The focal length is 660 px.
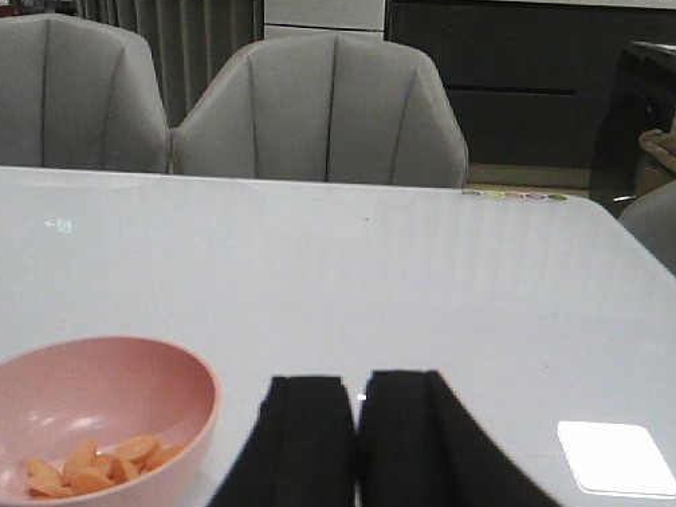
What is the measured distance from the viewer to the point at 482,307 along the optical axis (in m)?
0.581

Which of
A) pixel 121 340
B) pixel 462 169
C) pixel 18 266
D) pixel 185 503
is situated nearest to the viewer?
pixel 185 503

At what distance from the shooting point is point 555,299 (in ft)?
1.972

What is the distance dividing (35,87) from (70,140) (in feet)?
0.363

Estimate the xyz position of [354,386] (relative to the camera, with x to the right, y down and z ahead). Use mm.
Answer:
(12, 93, 462)

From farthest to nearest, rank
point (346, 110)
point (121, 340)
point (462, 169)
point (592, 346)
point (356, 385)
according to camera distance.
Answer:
point (346, 110), point (462, 169), point (592, 346), point (356, 385), point (121, 340)

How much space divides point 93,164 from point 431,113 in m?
0.591

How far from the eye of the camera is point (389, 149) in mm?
1132

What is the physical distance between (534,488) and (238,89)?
110.6 cm

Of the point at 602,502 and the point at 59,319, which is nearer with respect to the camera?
the point at 602,502

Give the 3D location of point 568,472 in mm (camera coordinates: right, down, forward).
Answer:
(135, 129, 393)

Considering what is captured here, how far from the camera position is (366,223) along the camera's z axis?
0.757 metres

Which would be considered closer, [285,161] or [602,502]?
[602,502]

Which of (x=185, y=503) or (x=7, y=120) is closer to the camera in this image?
(x=185, y=503)

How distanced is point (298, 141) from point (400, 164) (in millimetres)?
189

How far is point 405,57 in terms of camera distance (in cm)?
113.8

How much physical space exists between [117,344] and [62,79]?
0.912 m

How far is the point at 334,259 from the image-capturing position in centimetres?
66.0

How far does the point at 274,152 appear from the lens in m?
1.160

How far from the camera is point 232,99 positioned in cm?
111.7

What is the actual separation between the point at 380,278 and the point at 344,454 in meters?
0.535

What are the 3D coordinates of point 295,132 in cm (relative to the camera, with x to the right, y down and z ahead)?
(-7.5, -21.4, 116.3)

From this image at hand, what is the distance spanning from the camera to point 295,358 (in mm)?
491
